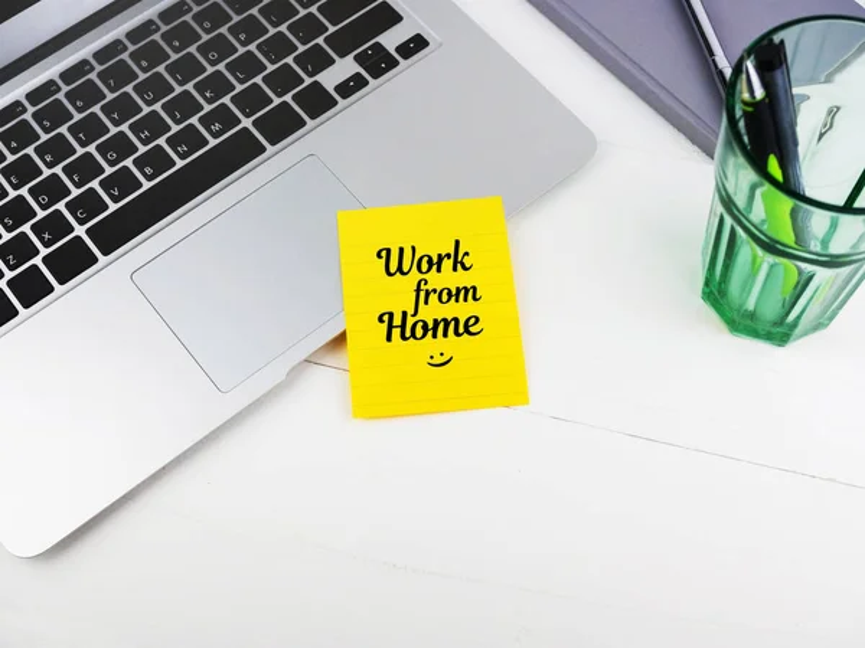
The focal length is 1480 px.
Input: real length of the keyboard key at x=175, y=192? Reply in plain English.
Output: It's 89 millimetres long.
Input: What is the depth value of the pen at x=773, y=169? Reply in plain English.
Output: Roughly 592 millimetres.
Input: What width must the gripper clear to close on the black pen at x=782, y=110? Reply in plain English.
Output: Best guess: 9 millimetres.
Input: Determine whether the yellow sticky note at x=431, y=310 is narrower than 170 millimetres.
Output: Yes
Input: Work out whether the yellow sticky note at x=431, y=310 or the black pen at x=782, y=110 is the more distant one. Reply in plain English.
Output: The yellow sticky note is the more distant one.
